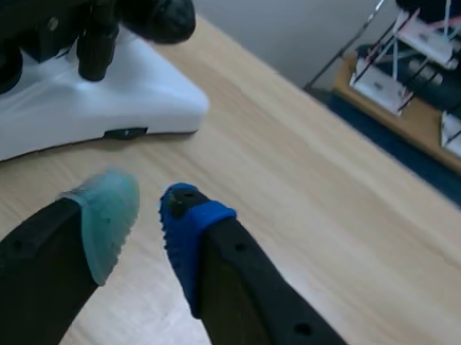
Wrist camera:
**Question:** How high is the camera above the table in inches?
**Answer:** 12.7 inches.

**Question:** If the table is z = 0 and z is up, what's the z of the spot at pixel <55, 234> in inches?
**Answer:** 9.2 inches.

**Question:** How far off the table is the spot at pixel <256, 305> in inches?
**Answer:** 10.2 inches.

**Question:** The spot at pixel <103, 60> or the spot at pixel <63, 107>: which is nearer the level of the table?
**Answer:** The spot at pixel <63, 107>.

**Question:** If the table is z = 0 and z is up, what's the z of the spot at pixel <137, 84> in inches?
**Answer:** 2.0 inches.

